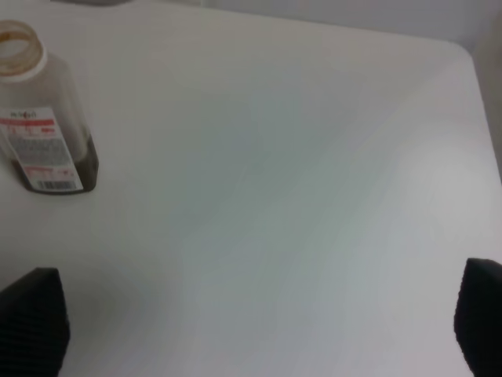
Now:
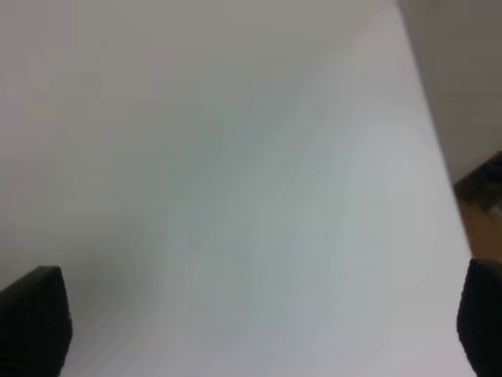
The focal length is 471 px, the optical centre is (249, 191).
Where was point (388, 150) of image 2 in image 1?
[449, 155]
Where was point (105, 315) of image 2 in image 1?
[216, 230]
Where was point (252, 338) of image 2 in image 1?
[320, 267]
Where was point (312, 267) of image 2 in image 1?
[373, 228]
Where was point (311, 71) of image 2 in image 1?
[392, 88]
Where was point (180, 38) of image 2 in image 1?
[292, 53]
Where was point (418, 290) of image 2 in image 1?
[459, 260]
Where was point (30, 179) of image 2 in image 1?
[176, 134]
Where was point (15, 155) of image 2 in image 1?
[167, 118]
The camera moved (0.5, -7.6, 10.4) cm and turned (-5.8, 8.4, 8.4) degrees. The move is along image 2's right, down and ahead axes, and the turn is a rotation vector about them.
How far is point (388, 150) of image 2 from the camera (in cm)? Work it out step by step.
Same point in image 1: (449, 155)
Lens distortion: small
Corrected for the turn = (449, 155) rotated by (5.8, -8.4, -8.4) degrees = (364, 86)
Disparity in y = 86 − 150 = -64 px
Pixels from centre = 86 − 191 = -105 px
Depth = (focal length × move down − pixels from centre × move ahead) ÷ disparity = (471 × (-7.6) − (-105) × 10.4) ÷ (-64) = (-3579.6 − (-1092)) ÷ (-64) = -2487.6 ÷ (-64) = 38.9 cm
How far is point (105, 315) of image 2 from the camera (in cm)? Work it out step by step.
Same point in image 1: (216, 230)
Lens distortion: small
Corrected for the turn = (216, 230) rotated by (5.8, -8.4, -8.4) degrees = (149, 192)
Disparity in y = 192 − 315 = -123 px
Pixels from centre = 192 − 191 = 1 px
Depth = (focal length × move down − pixels from centre × move ahead) ÷ disparity = (471 × (-7.6) − 1 × 10.4) ÷ (-123) = (-3579.6 − 10.4) ÷ (-123) = -3590 ÷ (-123) = 29.2 cm
